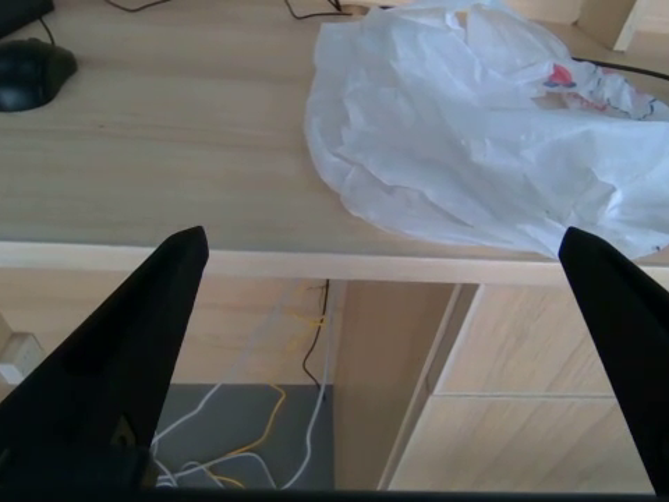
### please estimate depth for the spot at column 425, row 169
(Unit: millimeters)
The camera is 296 millimeters from the spot at column 425, row 169.

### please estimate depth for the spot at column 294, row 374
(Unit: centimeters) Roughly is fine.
Approximately 122 centimeters.

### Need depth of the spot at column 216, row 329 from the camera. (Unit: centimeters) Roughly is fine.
110 centimeters, roughly.

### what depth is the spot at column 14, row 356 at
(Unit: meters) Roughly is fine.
1.03 meters.

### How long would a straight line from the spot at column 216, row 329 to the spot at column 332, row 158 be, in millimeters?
Estimated: 868 millimeters.

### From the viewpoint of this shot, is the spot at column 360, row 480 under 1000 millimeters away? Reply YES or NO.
YES

